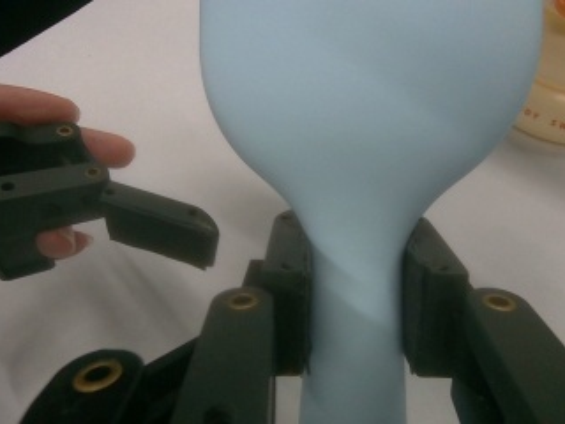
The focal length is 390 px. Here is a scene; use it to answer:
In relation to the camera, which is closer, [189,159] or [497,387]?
[497,387]

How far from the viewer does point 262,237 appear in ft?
0.680

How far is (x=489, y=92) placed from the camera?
70mm

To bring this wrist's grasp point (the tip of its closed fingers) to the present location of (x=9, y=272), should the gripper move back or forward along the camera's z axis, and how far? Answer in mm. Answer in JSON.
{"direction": "forward", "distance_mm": 20}

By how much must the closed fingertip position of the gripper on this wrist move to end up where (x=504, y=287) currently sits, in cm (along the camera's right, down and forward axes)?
(8.2, 2.7, 5.3)

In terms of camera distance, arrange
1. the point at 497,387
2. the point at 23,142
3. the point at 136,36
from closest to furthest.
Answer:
the point at 497,387, the point at 23,142, the point at 136,36

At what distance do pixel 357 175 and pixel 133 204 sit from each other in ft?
0.273

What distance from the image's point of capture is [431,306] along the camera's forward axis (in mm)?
72

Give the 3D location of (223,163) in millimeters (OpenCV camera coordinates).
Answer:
(-36, -30, 241)

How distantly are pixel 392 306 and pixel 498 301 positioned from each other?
0.072ft

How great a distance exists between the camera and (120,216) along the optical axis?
0.431ft

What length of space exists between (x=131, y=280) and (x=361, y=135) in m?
0.179

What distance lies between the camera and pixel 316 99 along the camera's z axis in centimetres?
7.1

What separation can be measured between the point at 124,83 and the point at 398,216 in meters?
0.288

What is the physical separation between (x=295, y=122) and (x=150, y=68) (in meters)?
0.276

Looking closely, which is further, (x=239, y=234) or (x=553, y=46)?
(x=239, y=234)

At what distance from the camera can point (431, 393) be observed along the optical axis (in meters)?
0.150

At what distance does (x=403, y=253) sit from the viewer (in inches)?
3.29

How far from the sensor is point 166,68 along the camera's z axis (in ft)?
1.002

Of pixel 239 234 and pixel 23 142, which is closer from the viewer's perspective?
pixel 23 142

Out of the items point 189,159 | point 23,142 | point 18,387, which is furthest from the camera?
point 189,159

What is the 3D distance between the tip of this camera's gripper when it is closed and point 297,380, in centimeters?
8.7

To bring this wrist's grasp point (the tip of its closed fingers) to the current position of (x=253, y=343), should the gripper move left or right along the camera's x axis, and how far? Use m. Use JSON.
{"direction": "left", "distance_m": 0.022}

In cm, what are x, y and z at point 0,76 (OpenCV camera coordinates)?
(-24.1, -11.6, 34.8)

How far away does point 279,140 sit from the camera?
2.98 inches

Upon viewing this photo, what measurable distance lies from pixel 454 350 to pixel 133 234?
0.109m

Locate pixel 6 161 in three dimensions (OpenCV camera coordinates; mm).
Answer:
(-93, -17, 137)
